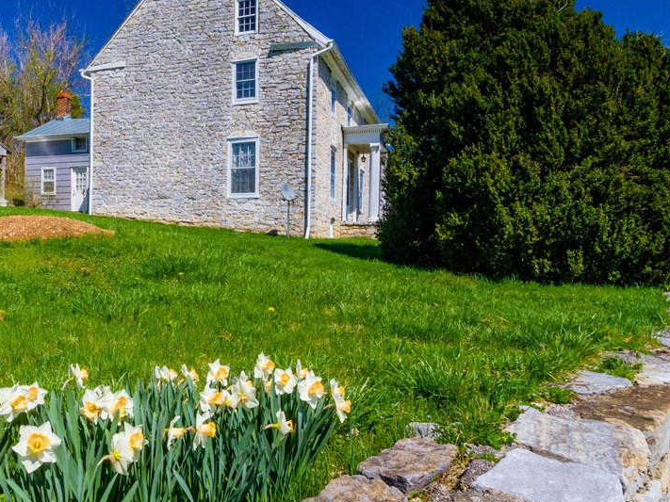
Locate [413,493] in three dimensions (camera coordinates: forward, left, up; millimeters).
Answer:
(2075, -246, -825)

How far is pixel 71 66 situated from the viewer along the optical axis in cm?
2780

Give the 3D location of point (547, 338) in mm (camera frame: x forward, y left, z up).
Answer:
(4547, -1494, -622)

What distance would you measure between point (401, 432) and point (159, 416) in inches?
50.5

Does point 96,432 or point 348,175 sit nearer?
point 96,432

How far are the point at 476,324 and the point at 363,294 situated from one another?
1433 millimetres

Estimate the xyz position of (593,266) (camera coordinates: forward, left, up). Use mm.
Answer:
(8726, -3469, -176)

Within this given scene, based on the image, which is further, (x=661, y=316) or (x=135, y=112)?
(x=135, y=112)

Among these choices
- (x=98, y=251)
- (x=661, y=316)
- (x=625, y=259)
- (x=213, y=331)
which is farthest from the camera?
(x=625, y=259)

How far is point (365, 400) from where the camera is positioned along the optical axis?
2887 mm

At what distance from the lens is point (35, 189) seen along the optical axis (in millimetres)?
19456

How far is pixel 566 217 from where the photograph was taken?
840cm

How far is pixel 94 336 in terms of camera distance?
12.8 feet

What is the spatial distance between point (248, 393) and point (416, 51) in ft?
27.5

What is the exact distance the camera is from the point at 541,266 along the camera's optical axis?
8.65 m

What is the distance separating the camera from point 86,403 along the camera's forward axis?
5.10ft

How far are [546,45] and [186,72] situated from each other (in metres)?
10.2

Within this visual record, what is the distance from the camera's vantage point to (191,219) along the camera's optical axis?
1563 cm

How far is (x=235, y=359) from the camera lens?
3.63 metres

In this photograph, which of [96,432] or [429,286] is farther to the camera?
[429,286]

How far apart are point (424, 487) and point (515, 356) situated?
2098 mm

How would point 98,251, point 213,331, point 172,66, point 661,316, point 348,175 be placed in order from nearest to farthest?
1. point 213,331
2. point 661,316
3. point 98,251
4. point 172,66
5. point 348,175

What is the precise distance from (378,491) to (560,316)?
383 cm
